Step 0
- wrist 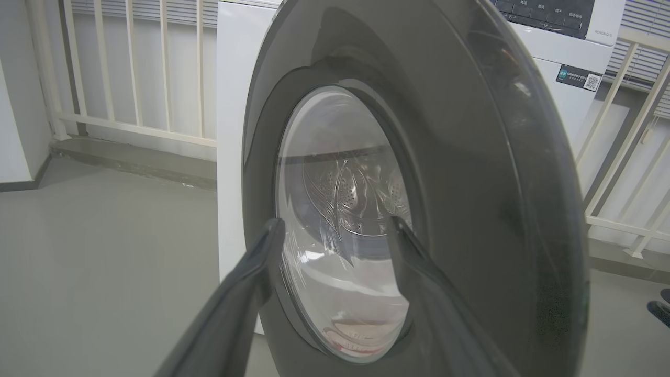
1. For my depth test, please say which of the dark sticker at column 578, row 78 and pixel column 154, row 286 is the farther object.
pixel column 154, row 286
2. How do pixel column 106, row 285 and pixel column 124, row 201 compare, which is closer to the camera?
pixel column 106, row 285
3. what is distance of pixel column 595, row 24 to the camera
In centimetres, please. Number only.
34.4
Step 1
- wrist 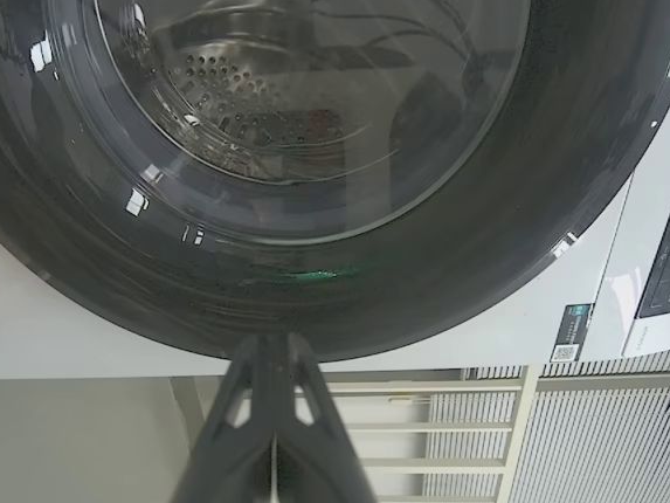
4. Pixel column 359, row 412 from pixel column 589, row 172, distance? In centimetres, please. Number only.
145.6
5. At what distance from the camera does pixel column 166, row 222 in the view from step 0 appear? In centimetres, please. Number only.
92.1
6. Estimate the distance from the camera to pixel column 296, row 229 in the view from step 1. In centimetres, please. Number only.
48.8
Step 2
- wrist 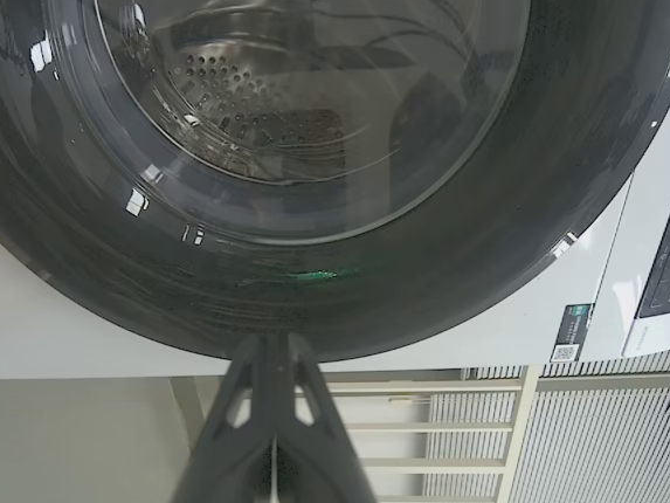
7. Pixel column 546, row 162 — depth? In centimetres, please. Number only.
42.1
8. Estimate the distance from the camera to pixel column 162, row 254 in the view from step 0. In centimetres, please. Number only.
79.0
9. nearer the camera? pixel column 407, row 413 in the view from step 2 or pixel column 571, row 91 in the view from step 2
pixel column 571, row 91 in the view from step 2
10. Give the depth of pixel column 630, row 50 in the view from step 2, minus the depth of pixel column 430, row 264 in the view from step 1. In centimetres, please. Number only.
-8.9
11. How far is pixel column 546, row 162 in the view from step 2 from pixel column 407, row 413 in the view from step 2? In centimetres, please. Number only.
146.1
